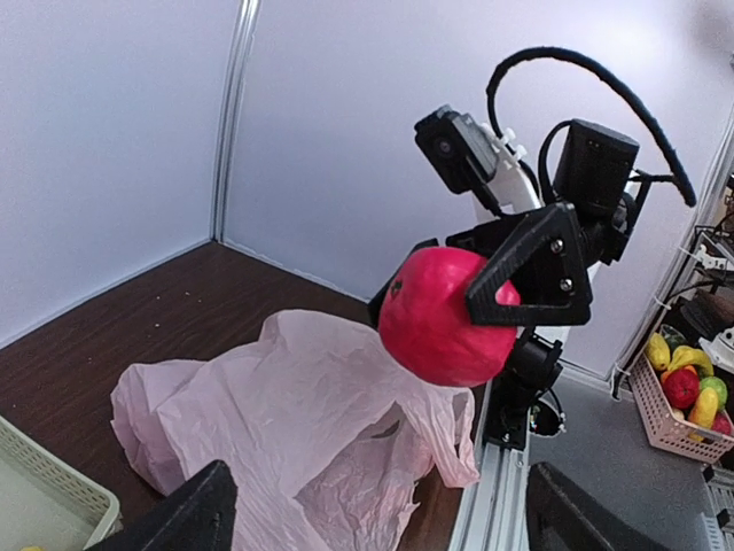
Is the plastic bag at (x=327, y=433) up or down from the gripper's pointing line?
It's down in the gripper's frame.

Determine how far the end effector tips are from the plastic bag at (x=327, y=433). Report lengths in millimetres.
I estimate 168 millimetres.

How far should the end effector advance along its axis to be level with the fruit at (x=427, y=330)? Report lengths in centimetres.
9.1 centimetres or so.

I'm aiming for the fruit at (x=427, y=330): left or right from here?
Right for the fruit at (x=427, y=330).

